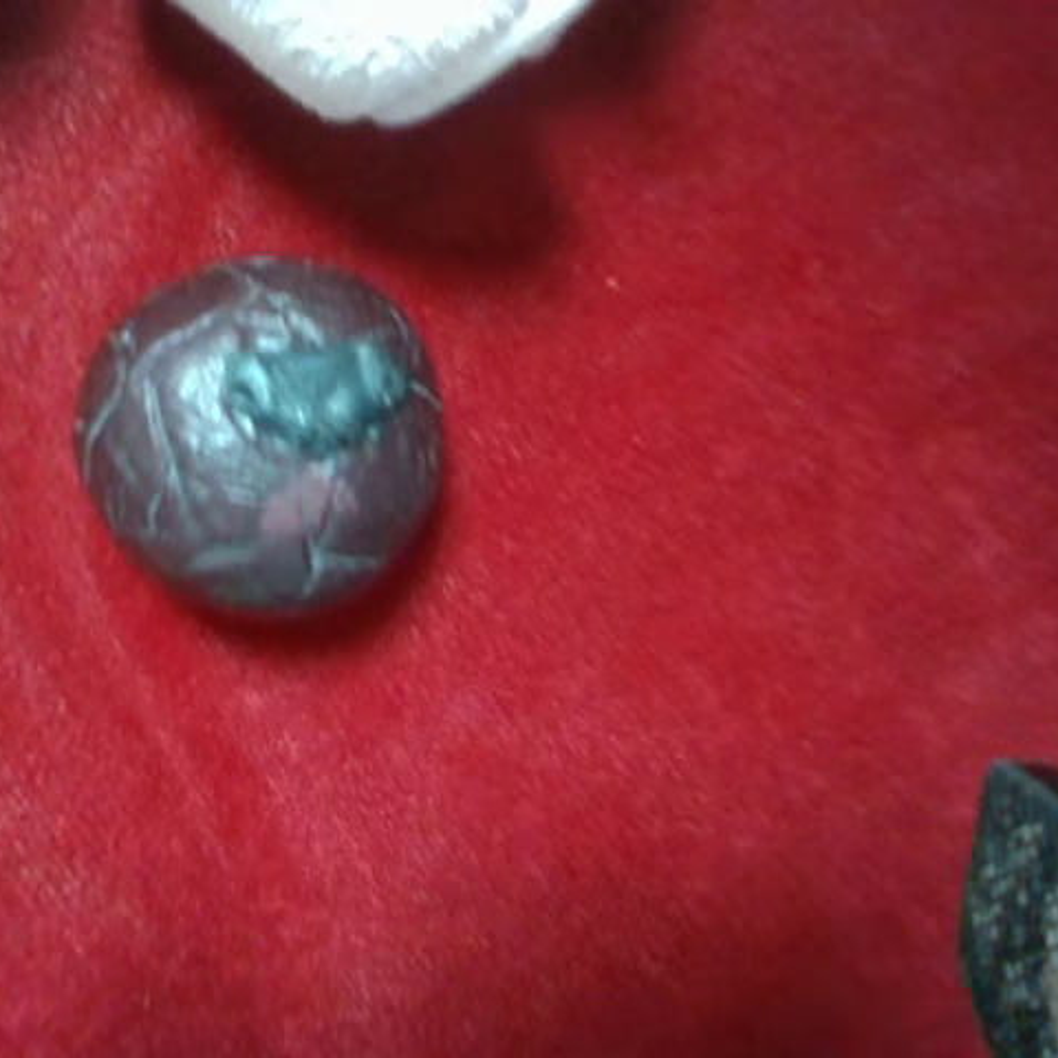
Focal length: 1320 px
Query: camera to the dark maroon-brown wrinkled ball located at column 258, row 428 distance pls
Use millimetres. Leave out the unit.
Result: 198
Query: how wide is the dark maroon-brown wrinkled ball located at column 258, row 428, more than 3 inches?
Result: no
